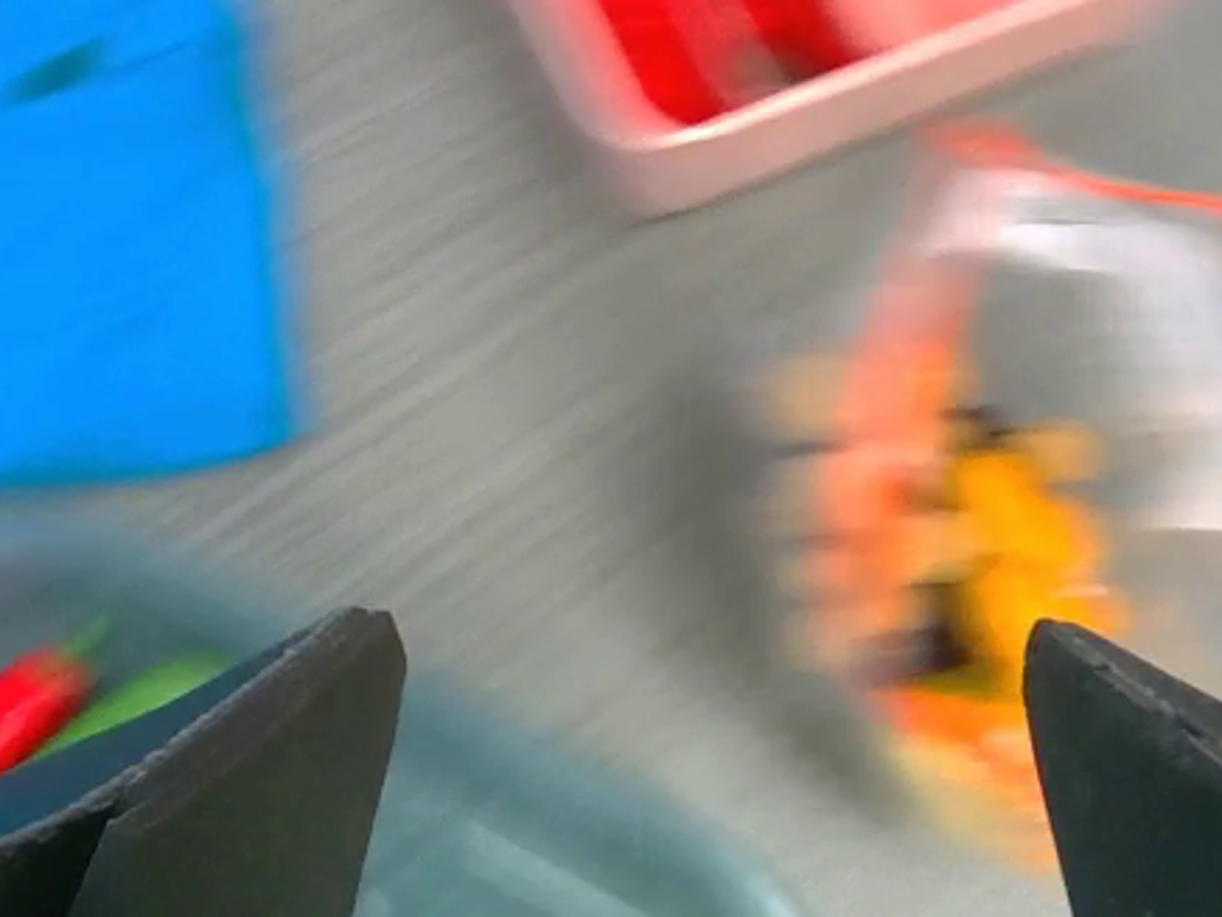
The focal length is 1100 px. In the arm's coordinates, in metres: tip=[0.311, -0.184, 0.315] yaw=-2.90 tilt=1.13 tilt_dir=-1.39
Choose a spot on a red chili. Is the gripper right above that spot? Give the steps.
Red chili: at (37, 691)
Where the gripper would land: (623, 734)
Error right in the image ≈ -0.205 m
Error up in the image ≈ 0.012 m
Image right, in the arm's axes = (cos(yaw), sin(yaw)) = (cos(-2.90), sin(-2.90)) = (-0.971, -0.239)
Image up, in the arm's axes = (-sin(yaw), cos(yaw)) = (0.239, -0.971)
Move = error right · image right + error up · image up = -0.205 · (-0.971, -0.239) + 0.012 · (0.239, -0.971) = (0.202, 0.037) m
Goal = tip + move = (0.311, -0.184) + (0.202, 0.037) = (0.513, -0.147) m
Length of the move = √(0.202² + 0.037²) = 0.205 m
Lined up (within 0.02 m)? 0.205 ≥ 0.02, so no
